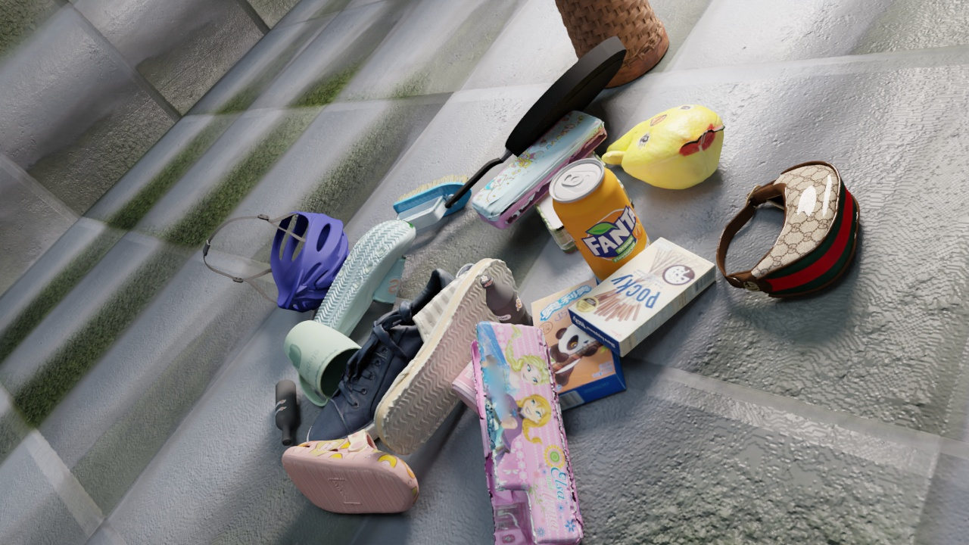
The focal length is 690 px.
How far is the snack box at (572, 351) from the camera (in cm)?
79.1
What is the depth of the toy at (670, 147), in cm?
90.2
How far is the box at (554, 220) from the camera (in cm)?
98.0
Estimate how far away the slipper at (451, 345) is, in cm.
83.0
